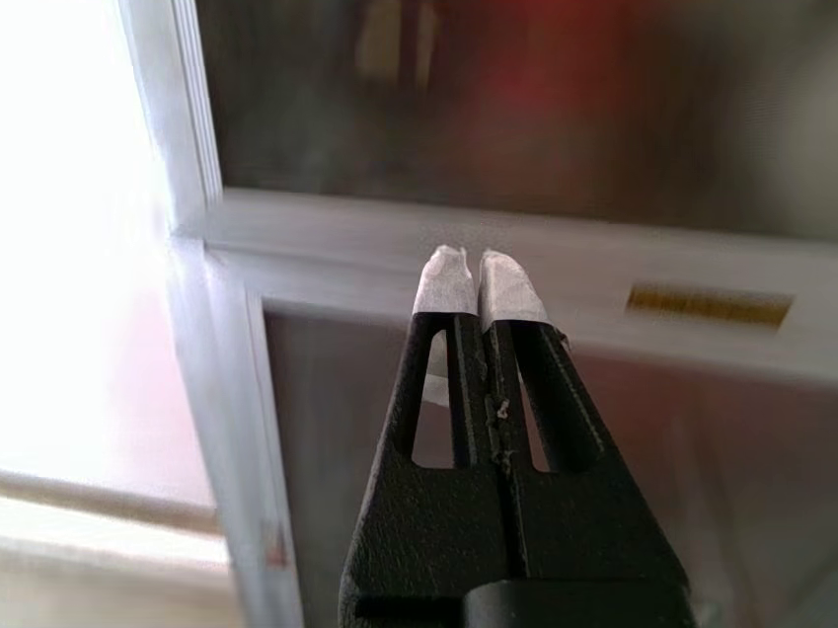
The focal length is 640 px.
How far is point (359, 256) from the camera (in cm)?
37.9
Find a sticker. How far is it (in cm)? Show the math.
Location: (757, 308)
Opposite edges: (629, 293), (787, 312)
Size in pixels = sqrt((787 - 629)^2 + (312 - 293)^2) = 159 px
Real size ≈ 8.8 cm
Depth = focal length * real size / size in pixels = 640 * 8.8 / 159 = 35.4 cm
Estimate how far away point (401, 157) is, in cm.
34.4
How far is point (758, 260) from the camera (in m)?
0.34
